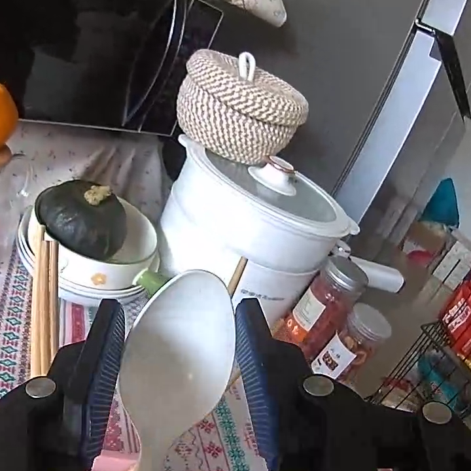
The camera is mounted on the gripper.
(1) Does a leftward nudge carry the dark squash toward the centre or away from the centre of the image?
Solution: away from the centre
(2) After a pan to centre the dark squash that stops halfway, on which side of centre does the dark squash remain, right or left?
Solution: left
